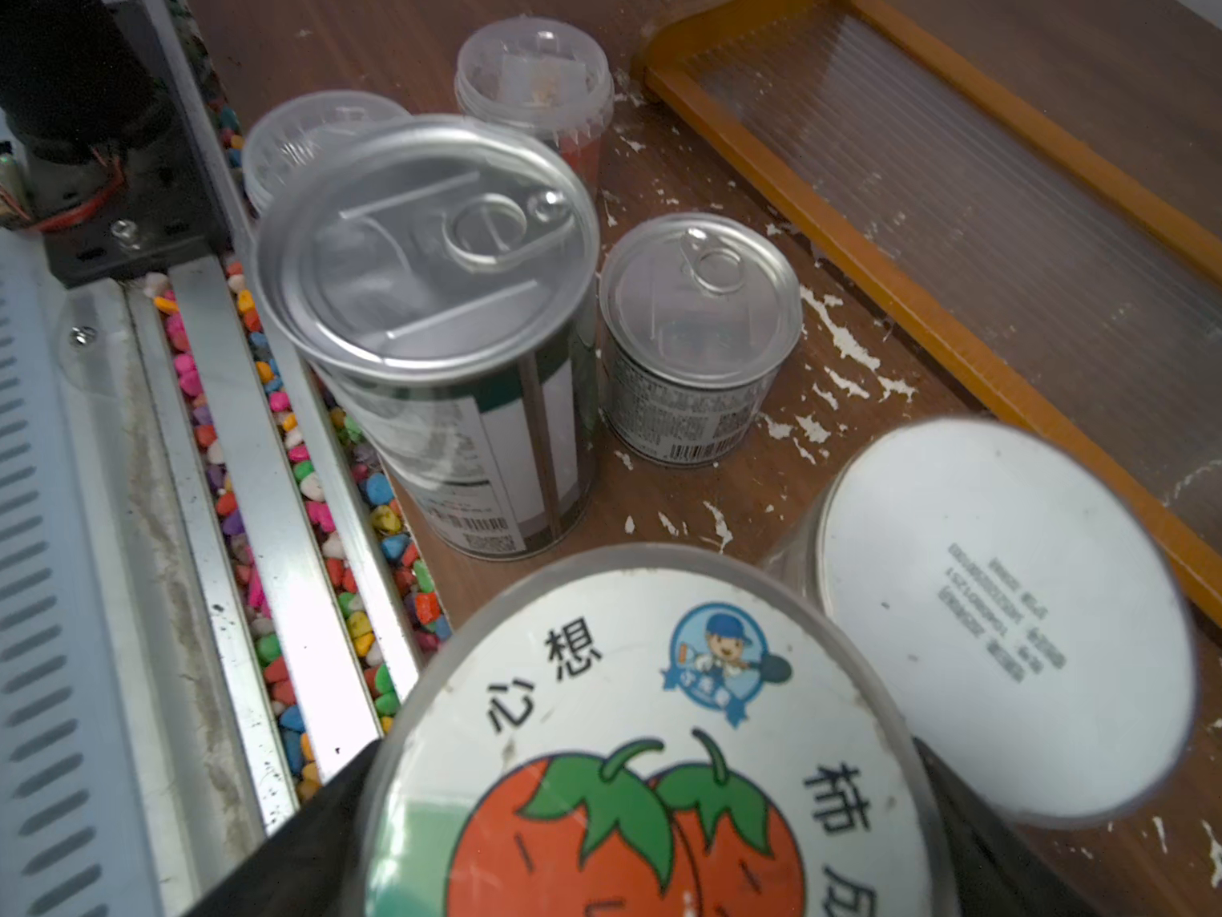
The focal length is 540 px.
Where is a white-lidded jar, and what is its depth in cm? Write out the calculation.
Location: (534, 74)
Edges: (470, 37), (607, 126)
Size in pixels = √((607 - 470)² + (126 - 37)²) = 163 px
Real size ≈ 7.4 cm
Distance = focal length · real size / size in pixels = 540 · 7.4 / 163 = 24.5 cm
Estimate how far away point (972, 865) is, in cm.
7.0
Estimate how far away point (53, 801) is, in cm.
16.9
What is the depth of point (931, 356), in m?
0.276
